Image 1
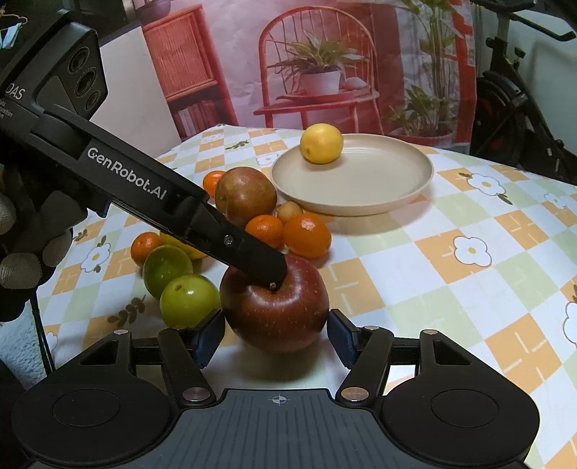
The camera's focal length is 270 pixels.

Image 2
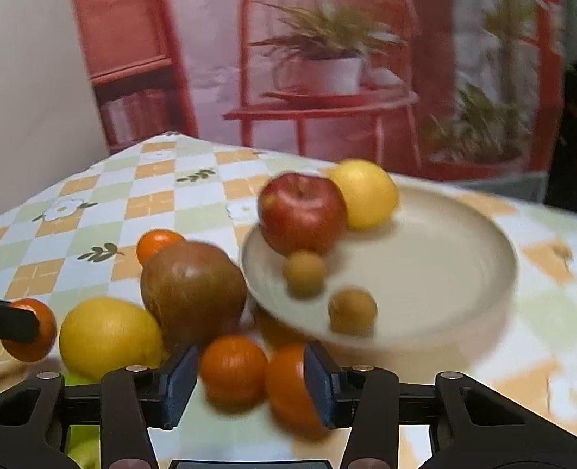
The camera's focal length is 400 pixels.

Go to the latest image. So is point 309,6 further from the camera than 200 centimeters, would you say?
No.

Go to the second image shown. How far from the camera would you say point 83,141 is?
112.7 centimeters.

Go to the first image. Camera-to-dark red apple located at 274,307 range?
12.0 centimeters.

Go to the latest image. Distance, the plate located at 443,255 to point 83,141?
116.1 centimeters.

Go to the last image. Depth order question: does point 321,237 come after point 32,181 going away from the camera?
No.

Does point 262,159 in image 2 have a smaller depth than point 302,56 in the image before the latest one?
Yes.

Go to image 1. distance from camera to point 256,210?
25.8 centimeters.

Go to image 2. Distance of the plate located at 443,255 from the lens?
29.8 centimeters.

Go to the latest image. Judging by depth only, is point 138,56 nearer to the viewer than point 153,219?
No.

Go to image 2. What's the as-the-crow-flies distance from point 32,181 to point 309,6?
102.3 centimeters.

